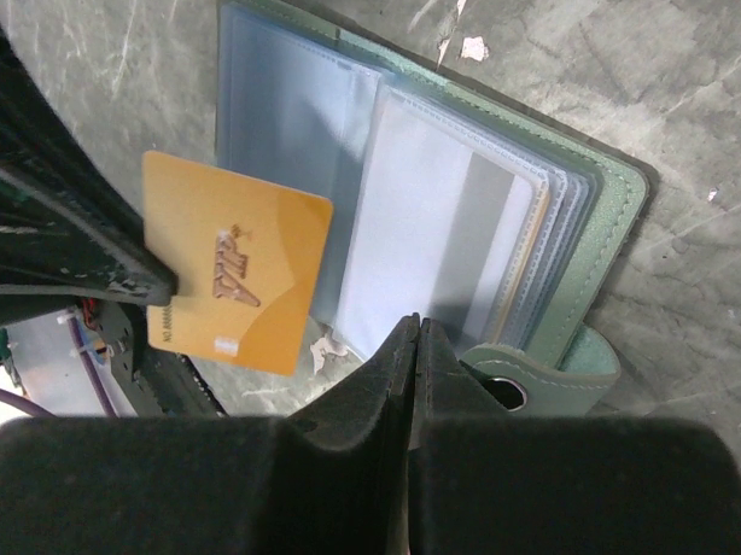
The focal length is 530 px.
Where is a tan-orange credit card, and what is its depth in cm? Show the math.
Position in the image: (237, 228)
Edge pixels: (148, 248), (314, 286)
Apparent size = √((314 - 148)² + (286 - 248)²) = 170 px
True size ≈ 5.4 cm
Depth = focal length × true size / apparent size = 530 × 5.4 / 170 = 16.8 cm
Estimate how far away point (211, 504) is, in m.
0.030
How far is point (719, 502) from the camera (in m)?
0.030
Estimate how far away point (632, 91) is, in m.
0.111
